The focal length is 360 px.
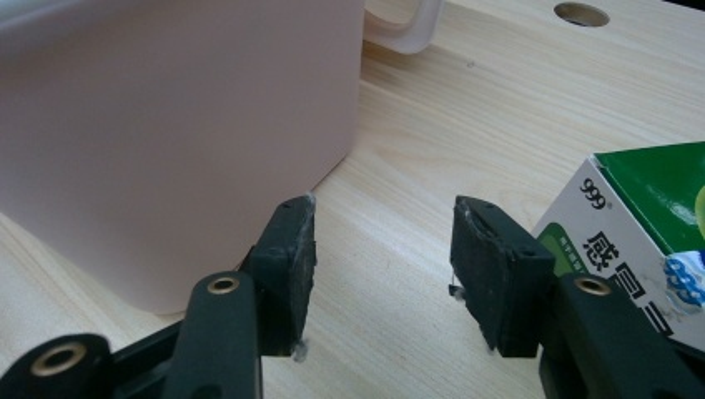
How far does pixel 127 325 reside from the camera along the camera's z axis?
15.7cm

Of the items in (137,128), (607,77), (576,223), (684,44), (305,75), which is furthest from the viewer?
(684,44)

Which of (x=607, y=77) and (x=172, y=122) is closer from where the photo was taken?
(x=172, y=122)

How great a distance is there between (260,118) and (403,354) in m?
0.112

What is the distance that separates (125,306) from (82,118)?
0.112 meters

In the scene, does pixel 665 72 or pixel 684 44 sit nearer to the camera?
pixel 665 72

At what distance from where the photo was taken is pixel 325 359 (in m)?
0.150

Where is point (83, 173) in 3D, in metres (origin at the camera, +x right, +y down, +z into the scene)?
(-0.066, -0.006, 0.089)

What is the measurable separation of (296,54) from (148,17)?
0.061 metres

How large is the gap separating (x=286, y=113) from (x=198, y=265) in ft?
0.234

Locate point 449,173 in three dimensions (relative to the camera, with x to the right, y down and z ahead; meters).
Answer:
(0.058, -0.015, 0.213)

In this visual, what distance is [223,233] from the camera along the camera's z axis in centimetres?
15.0

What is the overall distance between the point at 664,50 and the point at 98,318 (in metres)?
0.442

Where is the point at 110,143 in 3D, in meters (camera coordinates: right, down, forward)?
(-0.061, -0.014, 0.090)

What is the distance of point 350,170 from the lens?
0.699 ft

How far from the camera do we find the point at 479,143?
0.229m

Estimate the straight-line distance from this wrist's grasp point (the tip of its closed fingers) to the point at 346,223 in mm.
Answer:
79

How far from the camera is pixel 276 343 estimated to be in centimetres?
7.5

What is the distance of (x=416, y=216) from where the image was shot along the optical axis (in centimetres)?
19.4

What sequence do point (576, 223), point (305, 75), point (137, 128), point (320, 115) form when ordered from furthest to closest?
point (320, 115) > point (305, 75) > point (576, 223) > point (137, 128)

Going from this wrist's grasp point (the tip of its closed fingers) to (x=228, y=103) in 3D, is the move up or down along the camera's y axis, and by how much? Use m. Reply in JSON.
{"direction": "up", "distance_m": 0.038}

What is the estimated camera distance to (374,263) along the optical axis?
177 millimetres

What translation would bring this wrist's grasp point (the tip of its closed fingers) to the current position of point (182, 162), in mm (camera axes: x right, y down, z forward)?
(-62, -18, 1)

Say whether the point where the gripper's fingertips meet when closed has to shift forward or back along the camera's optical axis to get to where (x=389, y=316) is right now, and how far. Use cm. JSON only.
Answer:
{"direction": "forward", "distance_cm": 4.9}

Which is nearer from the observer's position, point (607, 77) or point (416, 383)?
point (416, 383)

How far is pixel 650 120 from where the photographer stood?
247 millimetres

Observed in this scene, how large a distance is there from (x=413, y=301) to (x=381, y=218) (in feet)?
0.155
